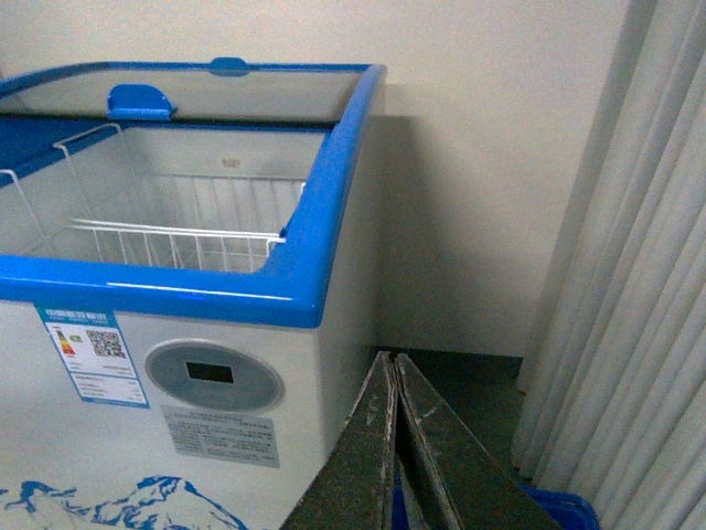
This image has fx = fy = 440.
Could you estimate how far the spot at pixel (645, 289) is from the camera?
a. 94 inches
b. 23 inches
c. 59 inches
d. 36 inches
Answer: b
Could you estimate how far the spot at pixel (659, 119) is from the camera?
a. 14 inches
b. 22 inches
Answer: b
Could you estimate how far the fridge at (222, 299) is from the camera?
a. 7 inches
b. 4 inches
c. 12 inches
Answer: c
